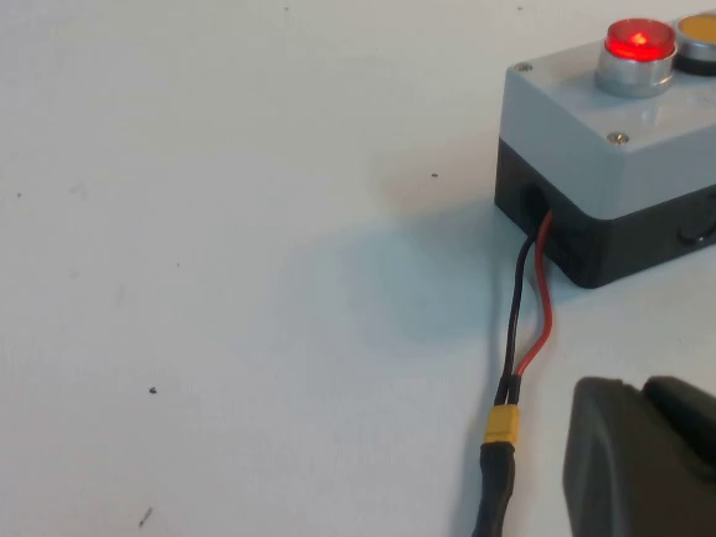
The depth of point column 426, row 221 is 13.5 inches.
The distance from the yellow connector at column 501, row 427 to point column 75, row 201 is 9.5 inches.
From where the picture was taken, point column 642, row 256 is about 11.9 inches away.
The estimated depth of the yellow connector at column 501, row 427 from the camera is 9.8 inches.
